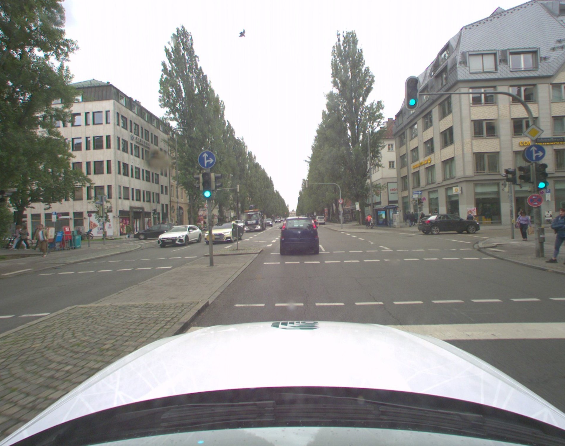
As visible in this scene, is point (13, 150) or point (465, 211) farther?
point (465, 211)

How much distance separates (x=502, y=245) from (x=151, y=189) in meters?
47.6

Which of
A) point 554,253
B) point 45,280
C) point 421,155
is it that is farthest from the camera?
point 421,155

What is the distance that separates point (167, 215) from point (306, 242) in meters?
47.6

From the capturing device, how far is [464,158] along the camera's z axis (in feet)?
92.3

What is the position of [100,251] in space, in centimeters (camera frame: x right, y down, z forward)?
(-1169, 176, 1887)

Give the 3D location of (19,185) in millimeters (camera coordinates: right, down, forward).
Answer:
(-22272, -3142, 24915)

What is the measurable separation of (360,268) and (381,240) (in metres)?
10.7

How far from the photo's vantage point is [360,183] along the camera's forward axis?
42.3m

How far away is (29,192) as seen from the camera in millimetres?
22636

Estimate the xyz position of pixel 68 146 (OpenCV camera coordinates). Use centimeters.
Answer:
(-1403, -496, 1911)

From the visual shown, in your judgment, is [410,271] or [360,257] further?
[360,257]

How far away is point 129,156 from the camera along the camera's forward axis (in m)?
41.9

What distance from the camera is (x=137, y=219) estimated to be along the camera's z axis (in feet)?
146

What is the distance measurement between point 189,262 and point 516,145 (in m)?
33.2

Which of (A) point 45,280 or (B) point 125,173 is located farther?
(B) point 125,173

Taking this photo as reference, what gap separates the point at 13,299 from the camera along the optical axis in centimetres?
676

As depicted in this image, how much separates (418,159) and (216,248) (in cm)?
3421

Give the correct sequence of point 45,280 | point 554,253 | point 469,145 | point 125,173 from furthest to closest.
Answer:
point 125,173
point 469,145
point 554,253
point 45,280

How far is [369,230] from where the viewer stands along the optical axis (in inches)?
1229

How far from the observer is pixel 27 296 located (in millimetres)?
6957

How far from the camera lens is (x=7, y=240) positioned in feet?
51.2

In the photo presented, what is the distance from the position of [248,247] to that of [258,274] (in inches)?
332
